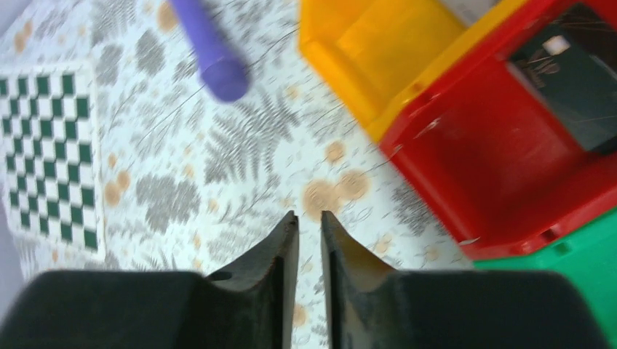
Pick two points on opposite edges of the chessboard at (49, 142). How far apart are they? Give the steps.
Physical size: about 32.3 cm
Opposite edges: (45, 66), (55, 243)
Size in pixels = sqrt((55 - 45)^2 + (243 - 66)^2) = 177 px
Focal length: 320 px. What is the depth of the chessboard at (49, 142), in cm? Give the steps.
Distance = focal length * physical size / size in pixels = 320 * 32.3 / 177 = 58.4 cm
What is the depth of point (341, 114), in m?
0.32
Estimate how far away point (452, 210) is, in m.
0.24
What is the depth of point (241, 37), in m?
0.36
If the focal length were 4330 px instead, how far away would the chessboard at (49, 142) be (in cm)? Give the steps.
Distance = focal length * physical size / size in pixels = 4330 * 32.3 / 177 = 790.2 cm
